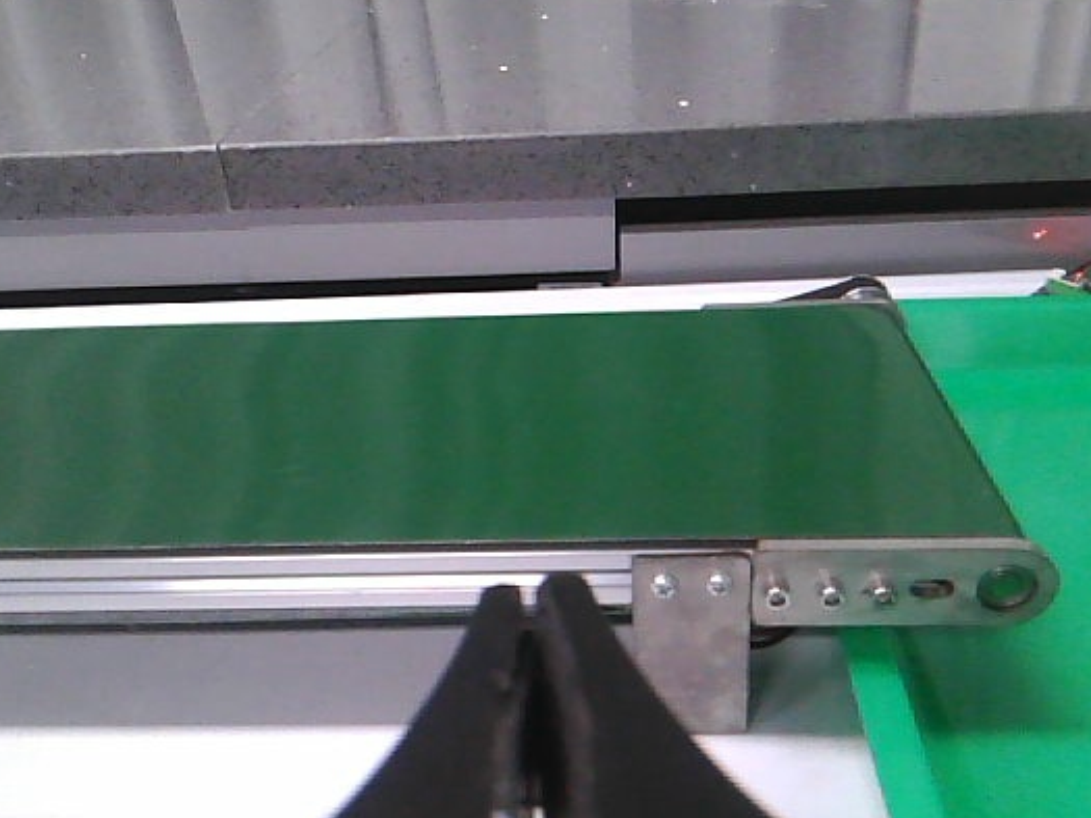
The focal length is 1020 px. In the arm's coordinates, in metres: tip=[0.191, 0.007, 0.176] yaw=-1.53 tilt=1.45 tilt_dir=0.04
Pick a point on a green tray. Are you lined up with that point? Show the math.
Green tray: pixel (1073, 735)
Going straight down, the gripper lands: below the image
Gap right in the image: about 0.151 m
Gap up in the image: about 0.133 m
Image right, in the arm's axes = (cos(yaw), sin(yaw)) = (cos(-1.53), sin(-1.53)) = (0.041, -0.999)
Image up, in the arm's axes = (-sin(yaw), cos(yaw)) = (0.999, 0.041)
Move = gap right * image right + gap up * image up = 0.151 * (0.041, -0.999) + 0.133 * (0.999, 0.041) = (0.139, -0.145) m
Goal = tip + move = (0.191, 0.007) + (0.139, -0.145) = (0.330, -0.138) m
Distance to move = sqrt(0.139^2 + (-0.145)^2) = 0.201 m
Lined up (within 0.02 m)? 0.201 >= 0.02, so no
